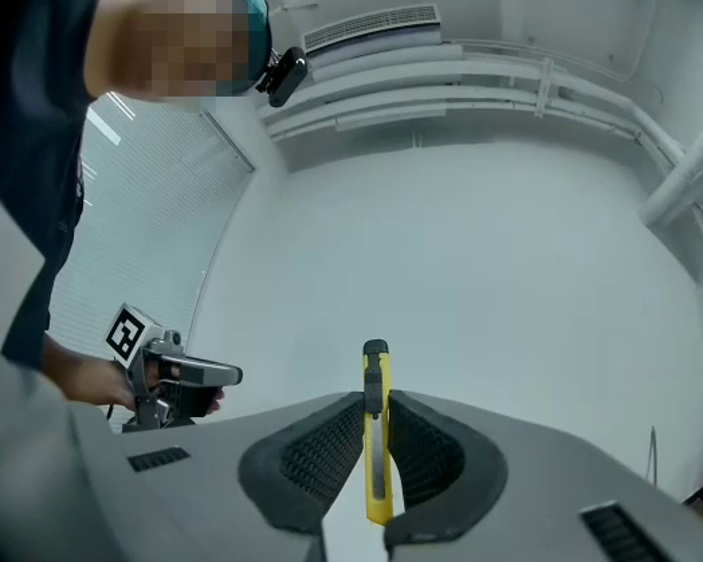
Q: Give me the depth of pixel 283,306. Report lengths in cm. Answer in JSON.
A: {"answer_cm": 117.5}
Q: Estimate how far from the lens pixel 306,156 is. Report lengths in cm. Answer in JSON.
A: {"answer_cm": 178.6}
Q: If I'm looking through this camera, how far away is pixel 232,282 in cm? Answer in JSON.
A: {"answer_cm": 126.4}
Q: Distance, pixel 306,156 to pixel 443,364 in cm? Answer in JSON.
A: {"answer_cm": 203.1}
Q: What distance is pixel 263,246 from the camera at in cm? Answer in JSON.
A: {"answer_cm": 145.9}
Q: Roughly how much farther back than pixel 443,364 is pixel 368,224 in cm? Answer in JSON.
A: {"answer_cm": 43.0}
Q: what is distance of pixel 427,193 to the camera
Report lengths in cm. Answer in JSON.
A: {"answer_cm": 113.4}
